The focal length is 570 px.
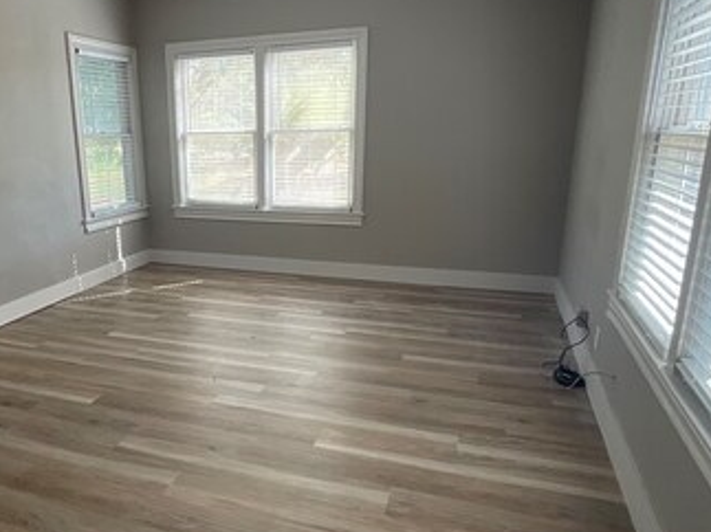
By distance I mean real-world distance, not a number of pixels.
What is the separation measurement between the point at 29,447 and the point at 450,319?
2827mm

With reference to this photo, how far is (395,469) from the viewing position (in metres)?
2.34

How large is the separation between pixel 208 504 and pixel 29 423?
1090mm

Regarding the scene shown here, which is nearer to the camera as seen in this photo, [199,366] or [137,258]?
[199,366]

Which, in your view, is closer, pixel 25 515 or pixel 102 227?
pixel 25 515

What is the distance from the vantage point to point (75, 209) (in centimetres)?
441

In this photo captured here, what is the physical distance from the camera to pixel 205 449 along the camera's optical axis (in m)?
2.36

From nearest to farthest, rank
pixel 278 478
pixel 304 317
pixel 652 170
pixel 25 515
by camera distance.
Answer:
1. pixel 25 515
2. pixel 278 478
3. pixel 652 170
4. pixel 304 317

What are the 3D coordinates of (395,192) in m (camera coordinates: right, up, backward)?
(0.27, 0.61, -4.96)

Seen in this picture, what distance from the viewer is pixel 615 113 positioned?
3.35 m

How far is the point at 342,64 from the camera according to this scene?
485cm

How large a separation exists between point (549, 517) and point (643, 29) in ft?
7.02

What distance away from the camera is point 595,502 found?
2.27 metres

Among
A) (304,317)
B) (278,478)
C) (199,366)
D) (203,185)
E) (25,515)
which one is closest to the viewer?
(25,515)

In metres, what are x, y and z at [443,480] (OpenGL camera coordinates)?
(0.31, -0.83, -2.30)

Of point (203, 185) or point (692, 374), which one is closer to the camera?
point (692, 374)

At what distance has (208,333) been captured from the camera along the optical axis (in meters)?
3.71

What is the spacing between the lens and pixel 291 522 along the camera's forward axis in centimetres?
197

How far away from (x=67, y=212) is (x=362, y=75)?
8.68 ft

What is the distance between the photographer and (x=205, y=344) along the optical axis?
3.51 meters

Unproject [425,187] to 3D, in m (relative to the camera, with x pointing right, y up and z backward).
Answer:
(0.51, 0.63, -4.91)

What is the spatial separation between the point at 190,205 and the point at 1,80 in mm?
2094

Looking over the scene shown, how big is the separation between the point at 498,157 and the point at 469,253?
0.79 meters
